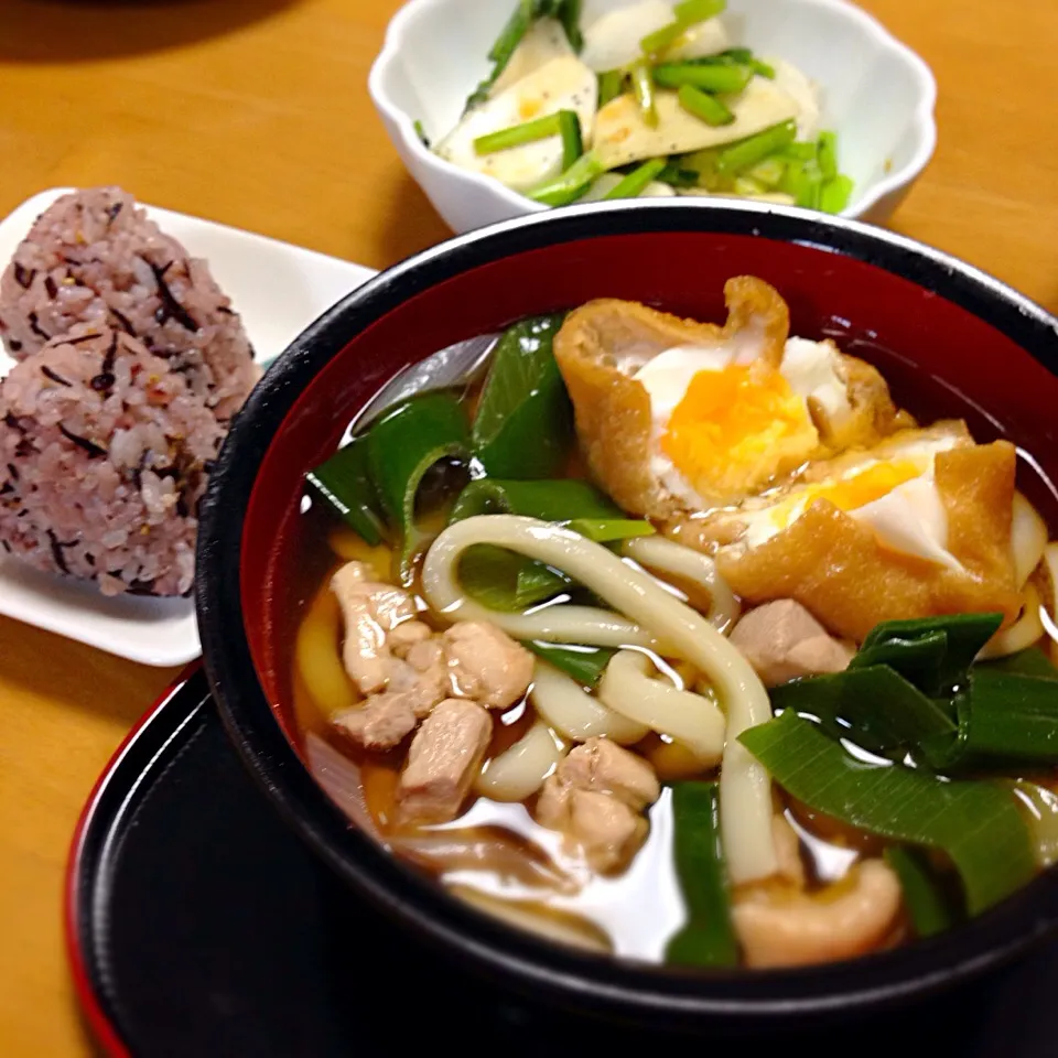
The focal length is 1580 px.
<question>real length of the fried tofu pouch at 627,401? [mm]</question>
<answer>61 mm</answer>
